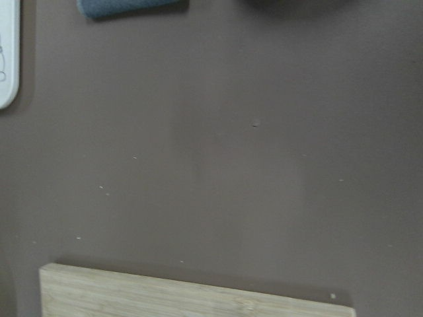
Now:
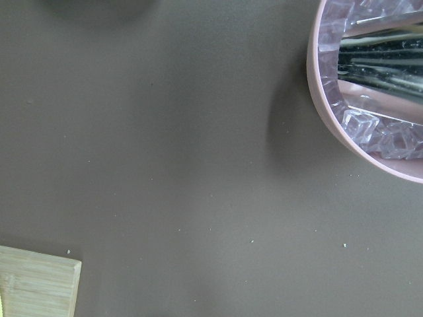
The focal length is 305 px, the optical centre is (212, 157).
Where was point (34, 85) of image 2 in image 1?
[257, 104]
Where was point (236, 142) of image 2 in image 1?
out of view
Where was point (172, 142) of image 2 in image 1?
out of view
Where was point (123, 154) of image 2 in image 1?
[386, 164]
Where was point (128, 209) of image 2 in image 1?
[407, 237]
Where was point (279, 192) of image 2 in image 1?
out of view
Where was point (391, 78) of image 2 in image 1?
out of view
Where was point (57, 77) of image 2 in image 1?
[282, 88]
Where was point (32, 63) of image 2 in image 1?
[251, 80]
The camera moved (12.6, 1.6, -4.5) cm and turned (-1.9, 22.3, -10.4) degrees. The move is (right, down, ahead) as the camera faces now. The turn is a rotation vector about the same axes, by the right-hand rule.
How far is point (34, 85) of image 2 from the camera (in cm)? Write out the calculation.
Same point in image 1: (257, 104)
Lens distortion: small
Corrected for the turn = (257, 104) rotated by (1.9, -22.3, 10.4) degrees = (147, 91)
Disparity in x = 147 - 34 = 113 px
Pixels from centre = 147 - 212 = -65 px
Depth = (focal length * move right - pixels from centre * move ahead) / disparity = (305 * 12.6 - (-65) * (-4.5)) / 113 = (3843 - 292.5) / 113 = 3550.5 / 113 = 31.4 cm
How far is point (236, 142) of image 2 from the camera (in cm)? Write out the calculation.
Same point in image 1: out of view, so can't triangulate
Estimated depth ≈ 32.0 cm
